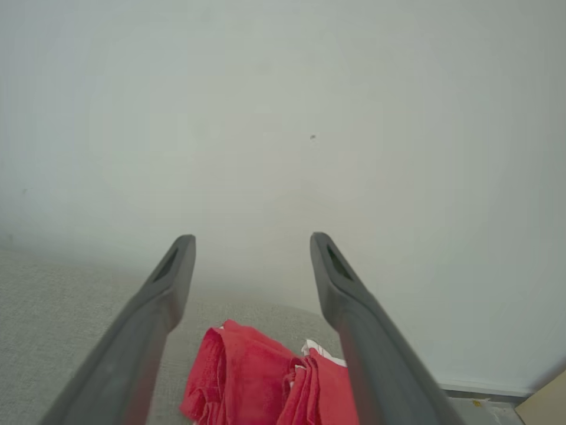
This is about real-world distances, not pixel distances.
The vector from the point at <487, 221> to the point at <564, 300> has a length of 13 inches.
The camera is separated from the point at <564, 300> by 24 inches.
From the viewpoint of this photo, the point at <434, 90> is 16 inches away.
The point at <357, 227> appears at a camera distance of 19 inches.
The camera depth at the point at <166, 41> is 14 inches.
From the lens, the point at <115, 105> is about 14 inches away.
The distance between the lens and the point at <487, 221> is 20 inches.
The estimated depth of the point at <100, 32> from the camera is 13 inches.
